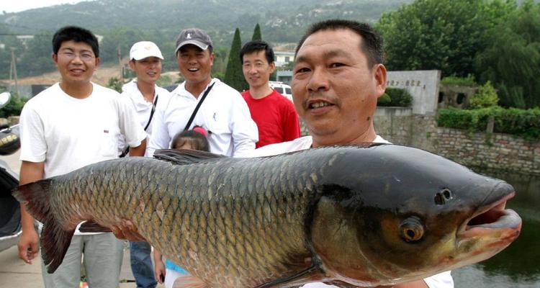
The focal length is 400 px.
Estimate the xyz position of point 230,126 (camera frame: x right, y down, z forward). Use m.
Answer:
(-0.33, -0.15, 3.32)

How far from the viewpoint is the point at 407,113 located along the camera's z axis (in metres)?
25.9

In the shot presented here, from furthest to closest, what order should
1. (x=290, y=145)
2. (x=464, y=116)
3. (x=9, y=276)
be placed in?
(x=464, y=116) → (x=9, y=276) → (x=290, y=145)

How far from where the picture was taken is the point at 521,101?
88.6ft

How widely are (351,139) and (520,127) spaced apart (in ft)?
79.5

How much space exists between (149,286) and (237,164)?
10.5ft

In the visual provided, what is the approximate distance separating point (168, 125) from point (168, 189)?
1840mm

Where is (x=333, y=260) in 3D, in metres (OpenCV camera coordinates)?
(0.18, 0.33, 1.14)

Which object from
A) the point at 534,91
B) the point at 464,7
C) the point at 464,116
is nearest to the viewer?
the point at 464,116

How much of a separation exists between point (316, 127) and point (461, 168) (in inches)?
23.7

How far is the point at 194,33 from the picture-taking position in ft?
11.8

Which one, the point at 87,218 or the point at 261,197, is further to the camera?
the point at 87,218

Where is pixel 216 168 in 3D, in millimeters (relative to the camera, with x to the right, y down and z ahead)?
(-213, 96, 1586)

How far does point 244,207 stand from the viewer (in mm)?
1359

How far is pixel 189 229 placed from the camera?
1555mm

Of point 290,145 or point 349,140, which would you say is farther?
point 290,145

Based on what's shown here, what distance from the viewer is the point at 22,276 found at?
4504 millimetres

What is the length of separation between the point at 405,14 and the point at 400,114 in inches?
552

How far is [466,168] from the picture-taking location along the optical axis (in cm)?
109

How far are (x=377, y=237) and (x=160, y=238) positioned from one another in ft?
3.38

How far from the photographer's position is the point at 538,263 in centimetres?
1102

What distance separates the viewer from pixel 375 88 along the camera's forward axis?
1652 millimetres

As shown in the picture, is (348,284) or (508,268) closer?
(348,284)
